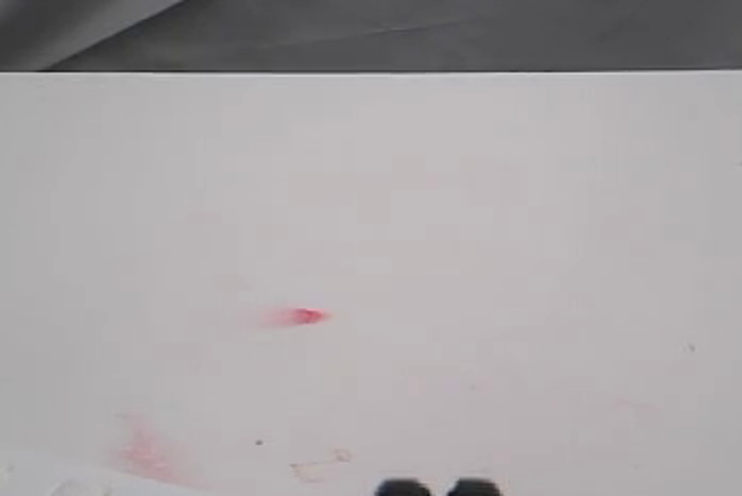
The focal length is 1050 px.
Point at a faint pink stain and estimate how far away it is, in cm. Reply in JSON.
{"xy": [149, 456], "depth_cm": 40.8}
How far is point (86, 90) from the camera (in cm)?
75.2
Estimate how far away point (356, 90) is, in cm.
69.9
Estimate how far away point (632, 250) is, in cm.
49.9
